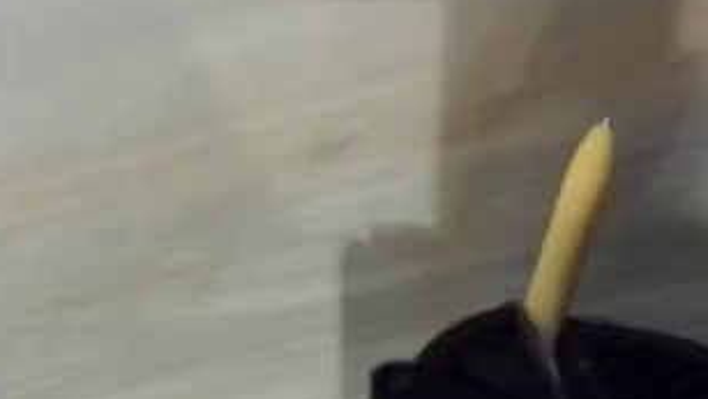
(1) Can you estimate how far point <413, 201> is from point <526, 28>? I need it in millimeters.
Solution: 53 millimeters
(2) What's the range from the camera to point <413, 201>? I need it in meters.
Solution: 0.229 meters
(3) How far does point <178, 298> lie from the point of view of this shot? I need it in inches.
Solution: 9.1 inches
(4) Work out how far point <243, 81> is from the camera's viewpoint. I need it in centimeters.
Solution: 22.1 centimeters
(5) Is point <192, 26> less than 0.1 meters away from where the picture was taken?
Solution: No
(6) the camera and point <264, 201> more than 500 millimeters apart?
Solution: No
